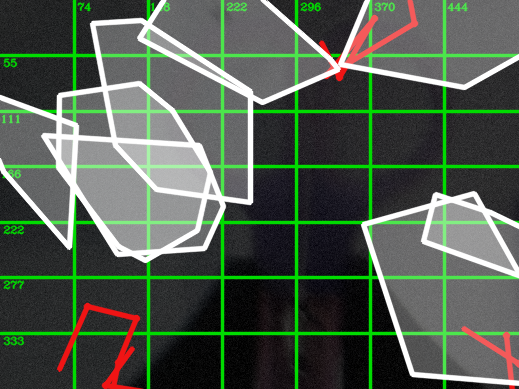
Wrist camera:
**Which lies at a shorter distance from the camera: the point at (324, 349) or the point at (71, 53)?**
The point at (324, 349)

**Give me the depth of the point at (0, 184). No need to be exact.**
Roughly 8 inches

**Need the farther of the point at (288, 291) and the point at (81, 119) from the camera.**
The point at (81, 119)

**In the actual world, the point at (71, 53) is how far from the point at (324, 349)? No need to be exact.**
Roughly 5 inches

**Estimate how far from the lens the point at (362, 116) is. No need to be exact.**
Roughly 7 inches

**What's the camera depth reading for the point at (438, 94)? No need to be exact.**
Roughly 7 inches

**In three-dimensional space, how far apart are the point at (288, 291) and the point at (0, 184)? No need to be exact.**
Roughly 5 inches

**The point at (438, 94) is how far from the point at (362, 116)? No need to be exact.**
Roughly 1 inch

